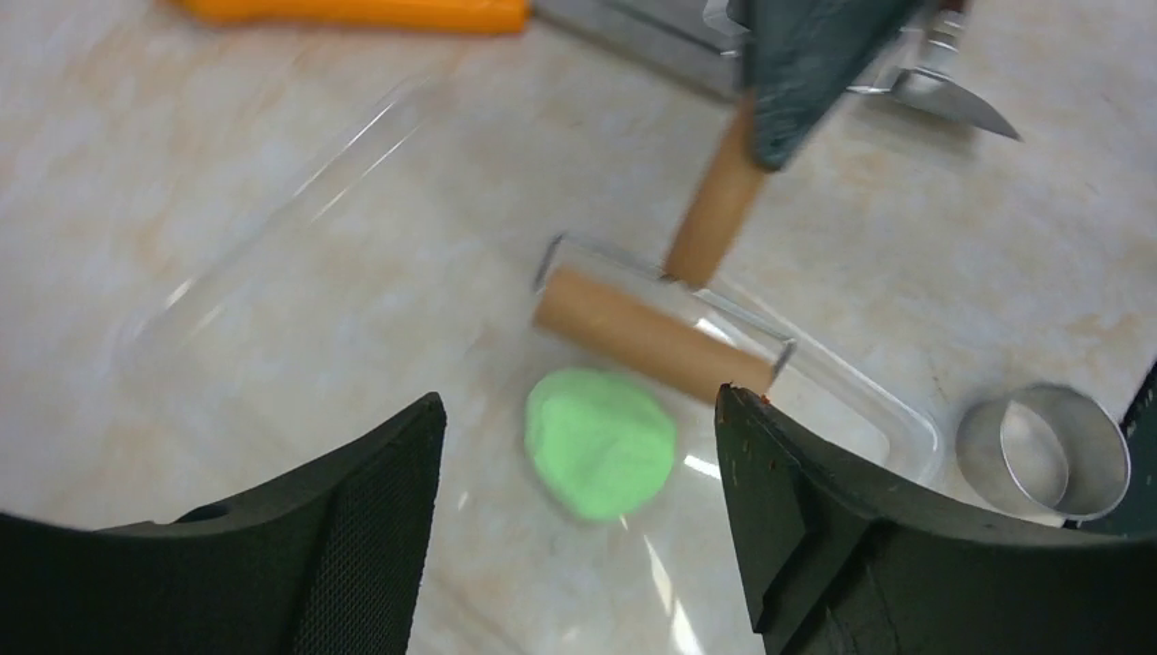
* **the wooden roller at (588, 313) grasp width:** 2.6cm.
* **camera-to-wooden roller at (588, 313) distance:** 24.5cm.
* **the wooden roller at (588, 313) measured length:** 10.0cm.
